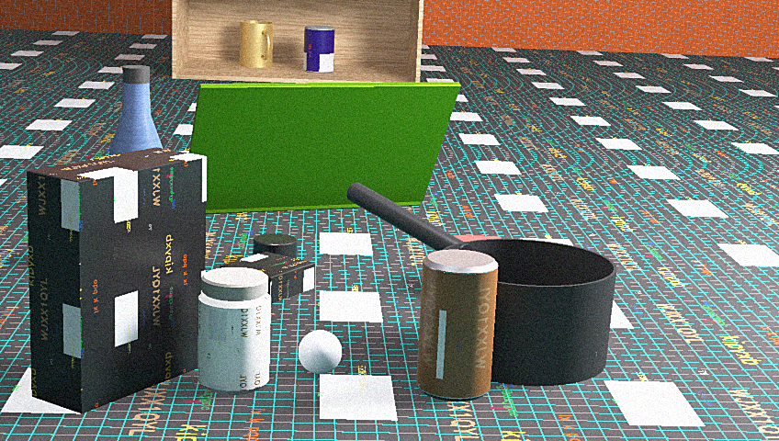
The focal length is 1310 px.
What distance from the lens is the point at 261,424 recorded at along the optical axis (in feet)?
3.546

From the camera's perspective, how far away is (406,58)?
336.9 centimetres

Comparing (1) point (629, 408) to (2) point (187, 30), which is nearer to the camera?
(1) point (629, 408)

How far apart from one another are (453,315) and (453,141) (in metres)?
1.305

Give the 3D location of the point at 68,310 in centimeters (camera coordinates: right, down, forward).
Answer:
(-26.2, 7.3, 107.0)

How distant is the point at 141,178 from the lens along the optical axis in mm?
1096

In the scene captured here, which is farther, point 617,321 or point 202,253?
point 617,321

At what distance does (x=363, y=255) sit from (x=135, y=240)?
1.755ft

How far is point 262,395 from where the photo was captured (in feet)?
3.748

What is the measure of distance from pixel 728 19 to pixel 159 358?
10.632ft

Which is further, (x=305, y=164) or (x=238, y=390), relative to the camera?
(x=305, y=164)

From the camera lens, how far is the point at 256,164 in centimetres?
173.9

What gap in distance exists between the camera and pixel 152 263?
1124 millimetres

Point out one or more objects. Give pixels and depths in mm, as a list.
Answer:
- ball (320, 352): 1179 mm
- can (457, 324): 1127 mm

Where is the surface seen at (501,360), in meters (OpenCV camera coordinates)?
(0.101, 0.127, 1.191)

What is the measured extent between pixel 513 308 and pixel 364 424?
0.182 metres

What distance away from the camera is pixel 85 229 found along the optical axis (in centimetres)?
105.3

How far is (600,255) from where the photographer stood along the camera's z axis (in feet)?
4.210
